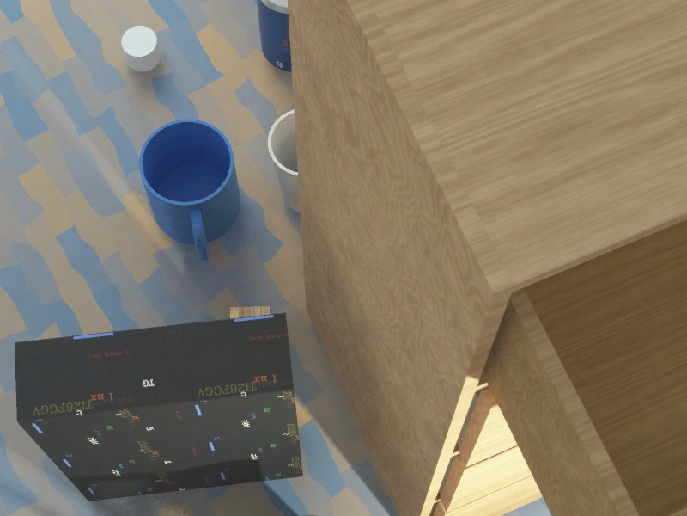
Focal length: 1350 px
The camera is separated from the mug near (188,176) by 4.4 ft.
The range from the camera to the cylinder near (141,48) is 4.5 ft.
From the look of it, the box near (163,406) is 3.1 ft from the camera.
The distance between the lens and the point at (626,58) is 2.1 ft.
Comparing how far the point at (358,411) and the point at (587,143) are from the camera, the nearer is the point at (587,143).
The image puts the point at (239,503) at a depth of 4.0 ft.
